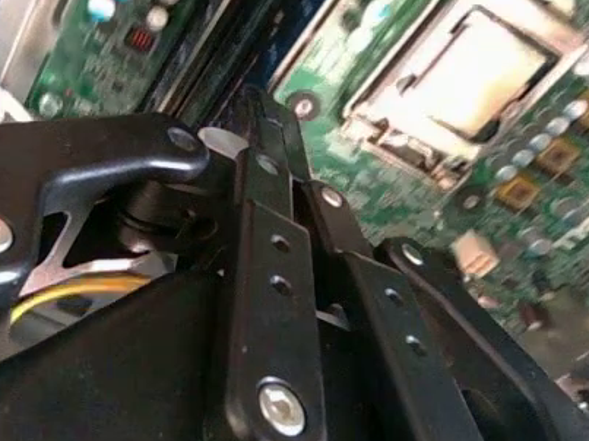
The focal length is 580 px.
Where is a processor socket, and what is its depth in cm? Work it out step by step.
Position in the image: (475, 62)
Endpoints: (382, 158), (536, 0)
Span in the image = sqrt((536 - 382)^2 + (158 - 0)^2) = 221 px
Actual span ≈ 6.8 cm
Depth = focal length * actual span / span in the image = 580 * 6.8 / 221 = 17.8 cm
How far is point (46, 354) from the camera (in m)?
0.07
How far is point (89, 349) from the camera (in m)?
0.07
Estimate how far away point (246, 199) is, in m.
0.10
